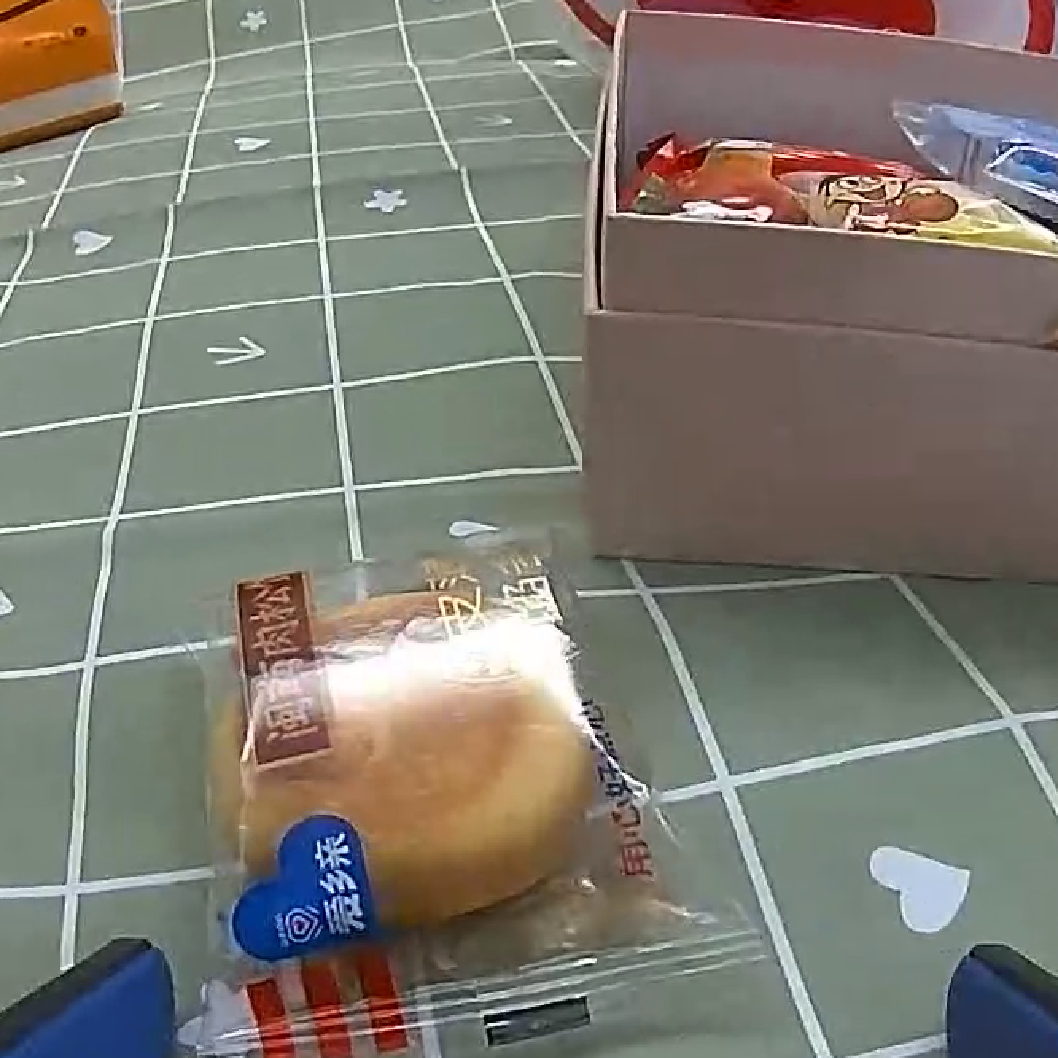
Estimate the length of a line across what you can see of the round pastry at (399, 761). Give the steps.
True size: about 5.2 cm
Edges: (222, 806), (581, 716)
Size in the image = sqrt((581 - 222)^2 + (806 - 716)^2) = 370 px
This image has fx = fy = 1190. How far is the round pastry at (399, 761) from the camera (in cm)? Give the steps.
Distance = focal length * true size / size in the image = 1190 * 5.2 / 370 = 16.7 cm
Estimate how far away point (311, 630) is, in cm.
17.4
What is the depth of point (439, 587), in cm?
18.2
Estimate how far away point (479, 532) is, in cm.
23.4
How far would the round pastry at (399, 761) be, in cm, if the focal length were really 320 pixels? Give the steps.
Distance = focal length * true size / size in the image = 320 * 5.2 / 370 = 4.5 cm
